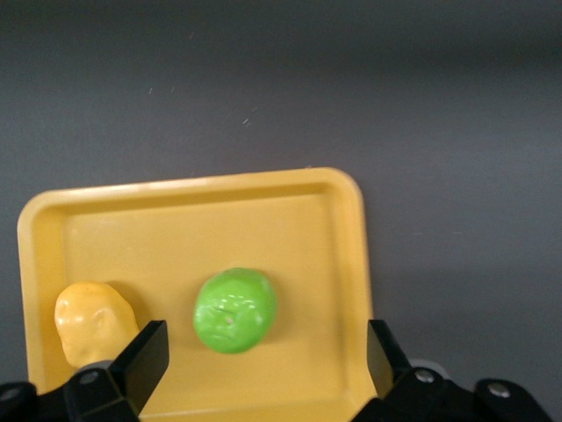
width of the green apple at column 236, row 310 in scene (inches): 3
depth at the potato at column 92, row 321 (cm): 30
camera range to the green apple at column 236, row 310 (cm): 28
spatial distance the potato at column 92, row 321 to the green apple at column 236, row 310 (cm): 13
